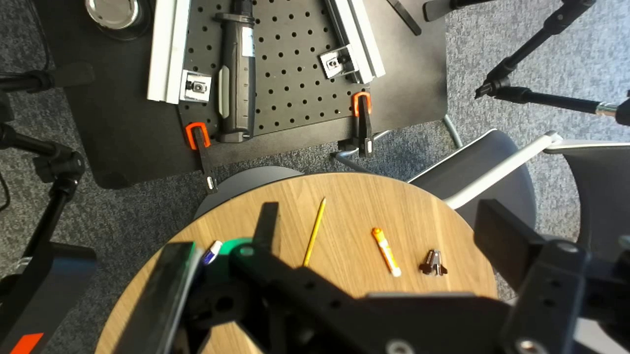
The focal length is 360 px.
<question>Tell me how far into the scene the point at (315, 159) sits, measured from the camera. Report lengths in mm.</question>
<answer>The camera is 1362 mm from the point at (315, 159).</answer>
<question>Distance of the point at (44, 115) from the lens, in mm?</question>
<answer>Roughly 1146 mm.</answer>
<question>From this vantage point, how far off is the point at (543, 162), in mm?</question>
<answer>It's 1775 mm away.</answer>
<question>In terms of distance to the camera, which is greater: the point at (606, 80) or the point at (493, 181)?</question>
<answer>The point at (606, 80) is further.</answer>
<question>How far back from the lens is the point at (163, 265), in mm?</question>
<answer>105 mm.</answer>
